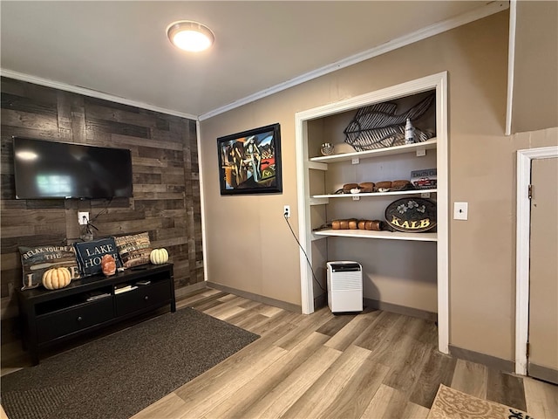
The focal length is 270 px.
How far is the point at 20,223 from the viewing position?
98.2 inches

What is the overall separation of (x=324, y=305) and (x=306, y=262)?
659 millimetres

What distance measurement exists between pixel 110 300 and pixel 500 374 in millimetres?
3304

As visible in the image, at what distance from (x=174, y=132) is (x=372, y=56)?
8.78 feet

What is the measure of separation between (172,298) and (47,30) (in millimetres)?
2647

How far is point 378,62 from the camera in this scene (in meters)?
2.34

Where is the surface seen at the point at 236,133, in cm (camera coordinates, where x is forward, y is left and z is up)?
(348, 56, 100)

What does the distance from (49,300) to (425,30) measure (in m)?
3.82

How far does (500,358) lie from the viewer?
1911mm

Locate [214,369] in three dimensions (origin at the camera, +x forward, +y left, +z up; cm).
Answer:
(208, 51, -125)

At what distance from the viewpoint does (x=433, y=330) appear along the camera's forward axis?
8.04ft

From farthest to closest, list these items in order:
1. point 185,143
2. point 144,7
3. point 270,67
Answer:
point 185,143, point 270,67, point 144,7

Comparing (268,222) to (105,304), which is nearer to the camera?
(105,304)

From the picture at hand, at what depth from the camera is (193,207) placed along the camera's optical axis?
156 inches

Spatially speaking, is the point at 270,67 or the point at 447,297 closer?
the point at 447,297

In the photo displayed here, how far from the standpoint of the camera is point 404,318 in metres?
2.73

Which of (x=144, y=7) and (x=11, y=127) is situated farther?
(x=11, y=127)

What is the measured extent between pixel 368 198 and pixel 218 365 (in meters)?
2.19

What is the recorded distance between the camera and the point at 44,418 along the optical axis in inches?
64.9

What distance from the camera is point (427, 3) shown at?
5.83 ft

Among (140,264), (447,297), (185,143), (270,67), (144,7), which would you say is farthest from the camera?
(185,143)

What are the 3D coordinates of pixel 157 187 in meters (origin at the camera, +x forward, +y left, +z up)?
(3.51, 1.61, 0.29)

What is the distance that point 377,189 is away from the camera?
2656 millimetres
